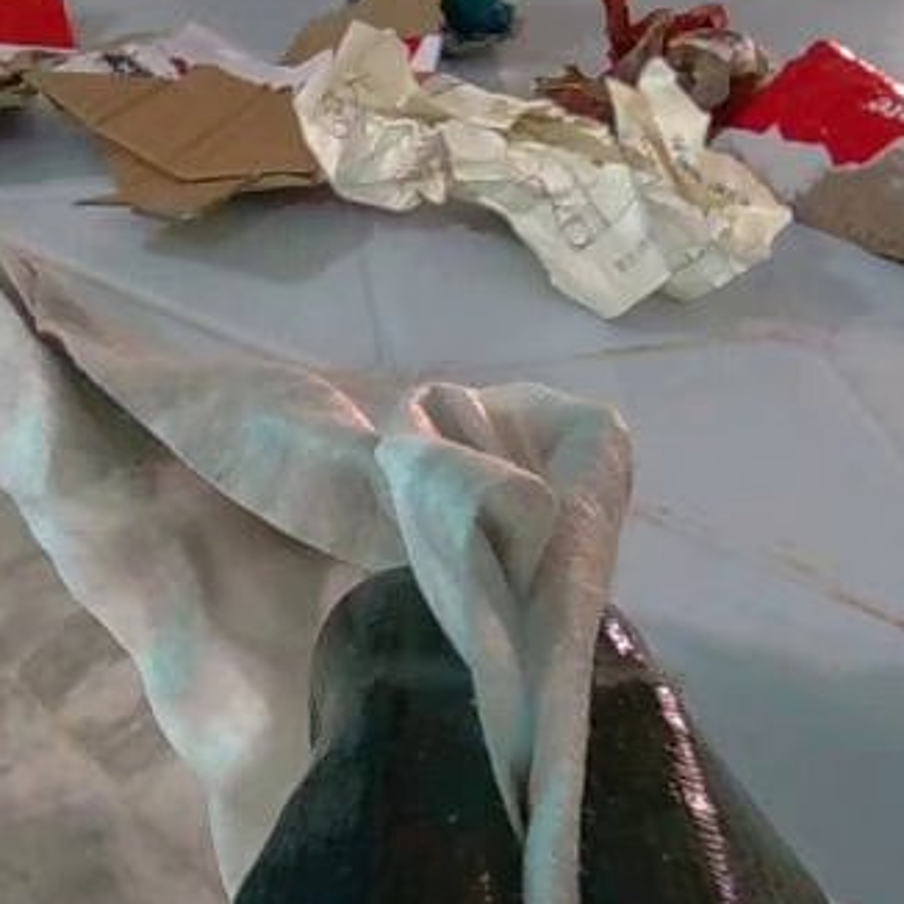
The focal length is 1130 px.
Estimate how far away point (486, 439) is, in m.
0.100
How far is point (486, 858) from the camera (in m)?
0.060
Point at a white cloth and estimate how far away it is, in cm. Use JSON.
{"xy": [209, 497], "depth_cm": 12.5}
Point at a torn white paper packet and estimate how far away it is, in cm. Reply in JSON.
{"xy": [639, 212], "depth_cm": 26.7}
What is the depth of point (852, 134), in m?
0.348
